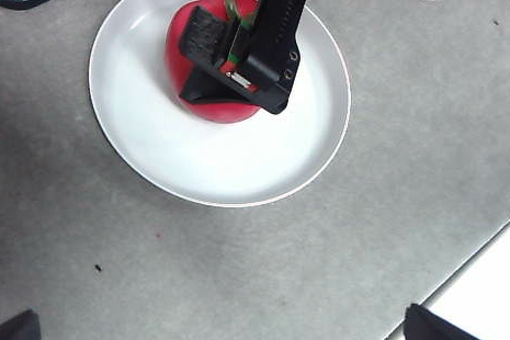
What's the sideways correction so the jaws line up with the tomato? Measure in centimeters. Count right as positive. 0.6
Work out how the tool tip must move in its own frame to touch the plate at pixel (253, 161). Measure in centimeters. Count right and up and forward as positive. (2.0, -2.8, 24.1)
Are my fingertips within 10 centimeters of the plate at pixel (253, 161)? no
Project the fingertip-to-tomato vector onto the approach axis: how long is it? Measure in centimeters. 23.1
